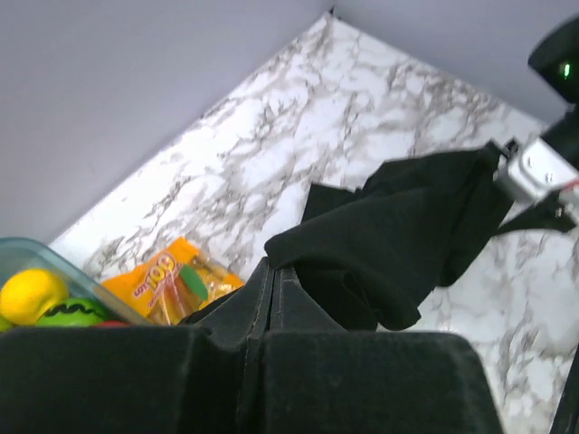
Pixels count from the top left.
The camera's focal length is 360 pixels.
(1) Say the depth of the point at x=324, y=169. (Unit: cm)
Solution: About 61.8 centimetres.
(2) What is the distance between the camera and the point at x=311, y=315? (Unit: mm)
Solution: About 86 millimetres.
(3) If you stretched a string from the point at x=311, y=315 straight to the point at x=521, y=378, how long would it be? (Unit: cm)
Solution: About 53.5 centimetres.
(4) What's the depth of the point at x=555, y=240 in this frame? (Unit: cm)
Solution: About 57.9 centimetres.
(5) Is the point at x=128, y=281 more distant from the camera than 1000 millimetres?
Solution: Nope.
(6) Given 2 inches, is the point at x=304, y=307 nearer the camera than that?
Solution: Nope.
